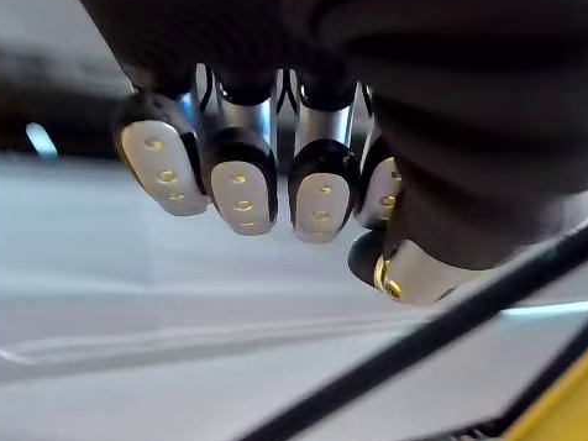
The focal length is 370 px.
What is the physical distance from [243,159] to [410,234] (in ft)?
0.179

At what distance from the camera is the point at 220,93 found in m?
0.121

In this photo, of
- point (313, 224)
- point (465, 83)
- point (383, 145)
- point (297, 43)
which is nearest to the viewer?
point (465, 83)

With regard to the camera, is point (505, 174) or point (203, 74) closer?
point (505, 174)

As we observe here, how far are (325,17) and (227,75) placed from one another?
0.054 meters

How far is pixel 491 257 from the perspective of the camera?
2.89 inches

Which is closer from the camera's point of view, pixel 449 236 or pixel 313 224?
pixel 449 236

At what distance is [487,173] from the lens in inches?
2.21

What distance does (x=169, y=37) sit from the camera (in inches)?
3.08

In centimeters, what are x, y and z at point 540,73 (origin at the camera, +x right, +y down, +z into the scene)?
(3.0, -1.8, 4.4)

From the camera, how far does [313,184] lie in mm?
110

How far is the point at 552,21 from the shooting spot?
0.137 ft

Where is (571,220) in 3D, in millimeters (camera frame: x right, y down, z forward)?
(50, 0, 63)

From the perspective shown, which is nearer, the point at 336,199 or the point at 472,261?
the point at 472,261

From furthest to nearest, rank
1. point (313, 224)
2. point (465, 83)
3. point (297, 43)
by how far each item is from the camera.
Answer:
point (313, 224)
point (297, 43)
point (465, 83)

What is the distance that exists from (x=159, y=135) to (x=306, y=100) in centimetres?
4.2

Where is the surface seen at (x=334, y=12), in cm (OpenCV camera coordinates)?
(0.6, -3.1, 5.9)

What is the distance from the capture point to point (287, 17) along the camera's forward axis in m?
0.066

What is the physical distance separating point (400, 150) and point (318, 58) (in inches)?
1.00

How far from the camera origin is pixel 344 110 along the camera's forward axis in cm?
11.3

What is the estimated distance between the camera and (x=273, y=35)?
7.2 centimetres

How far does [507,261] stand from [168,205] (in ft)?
0.333
